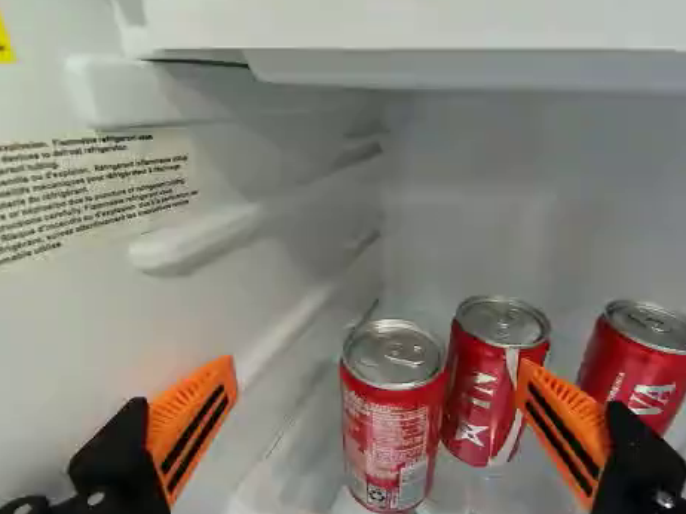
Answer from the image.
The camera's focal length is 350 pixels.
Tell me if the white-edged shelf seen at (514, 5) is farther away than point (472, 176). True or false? false
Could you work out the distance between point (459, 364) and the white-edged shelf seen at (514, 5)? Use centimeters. 17.5 centimeters
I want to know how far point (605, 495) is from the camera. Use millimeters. 98 millimeters
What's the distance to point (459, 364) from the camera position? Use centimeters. 20.1 centimeters
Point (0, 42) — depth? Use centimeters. 9.9 centimeters
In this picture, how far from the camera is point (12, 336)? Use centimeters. 10.8 centimeters
